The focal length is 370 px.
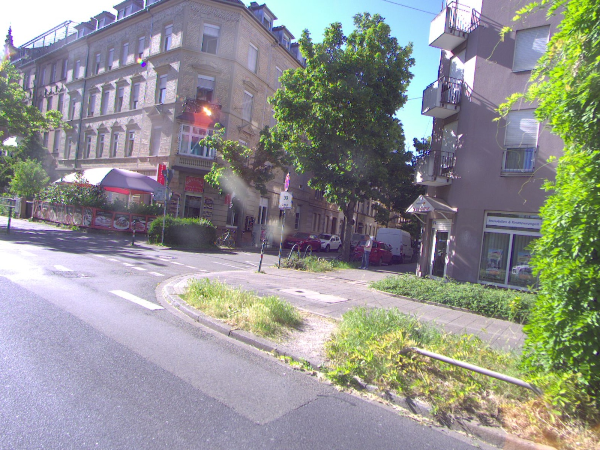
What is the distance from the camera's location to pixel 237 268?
13.2 m

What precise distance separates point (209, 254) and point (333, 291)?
9.08m

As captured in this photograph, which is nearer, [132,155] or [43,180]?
[132,155]

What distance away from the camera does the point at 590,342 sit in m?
3.26

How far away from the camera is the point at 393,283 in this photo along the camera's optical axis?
9562mm

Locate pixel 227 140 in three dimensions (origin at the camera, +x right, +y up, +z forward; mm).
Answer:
(-4355, 4879, 22701)

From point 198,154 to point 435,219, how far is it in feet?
57.8

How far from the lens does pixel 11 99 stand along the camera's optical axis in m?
21.7

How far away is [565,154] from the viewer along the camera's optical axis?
4.08 meters

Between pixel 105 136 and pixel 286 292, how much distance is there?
29.7 meters

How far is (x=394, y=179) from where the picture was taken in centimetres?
3561

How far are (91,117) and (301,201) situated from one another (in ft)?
64.9

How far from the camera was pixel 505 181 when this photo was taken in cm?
1293

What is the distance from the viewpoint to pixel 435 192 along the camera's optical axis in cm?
1559

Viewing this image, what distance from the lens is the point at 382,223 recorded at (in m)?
50.7

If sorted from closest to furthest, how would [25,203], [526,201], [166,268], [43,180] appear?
[166,268] → [526,201] → [25,203] → [43,180]

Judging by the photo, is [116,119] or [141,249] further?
[116,119]

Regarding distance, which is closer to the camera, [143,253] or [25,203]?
[143,253]

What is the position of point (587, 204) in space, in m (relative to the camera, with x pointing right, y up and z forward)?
(2.89, 0.20, 3.58)

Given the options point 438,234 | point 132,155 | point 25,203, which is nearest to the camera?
point 438,234

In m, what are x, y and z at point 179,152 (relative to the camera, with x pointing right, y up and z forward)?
(-7.91, 4.64, 25.14)

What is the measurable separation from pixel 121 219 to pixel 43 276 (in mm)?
13858

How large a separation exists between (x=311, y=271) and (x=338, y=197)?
5097mm
